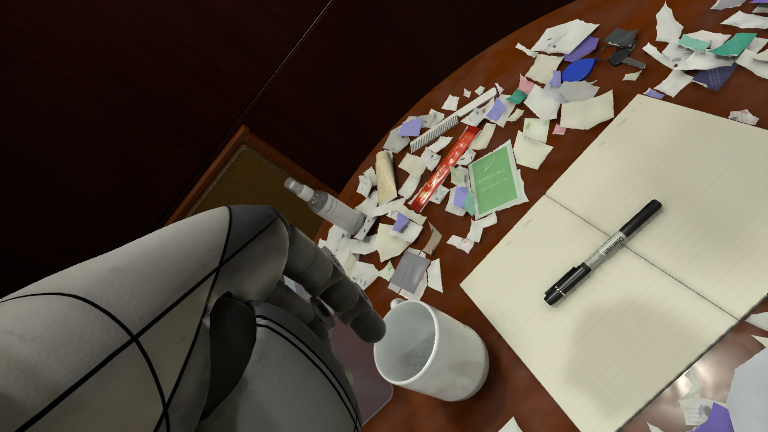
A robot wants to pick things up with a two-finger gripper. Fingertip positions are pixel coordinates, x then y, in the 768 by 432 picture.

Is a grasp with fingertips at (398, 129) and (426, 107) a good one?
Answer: No

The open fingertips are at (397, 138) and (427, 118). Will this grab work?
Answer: Yes

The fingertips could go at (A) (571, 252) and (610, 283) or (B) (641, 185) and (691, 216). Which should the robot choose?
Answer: A

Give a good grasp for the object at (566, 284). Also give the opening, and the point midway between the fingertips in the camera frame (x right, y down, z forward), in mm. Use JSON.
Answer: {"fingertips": [[590, 246], [615, 266]], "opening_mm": 32, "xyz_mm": [203, 37, 377]}

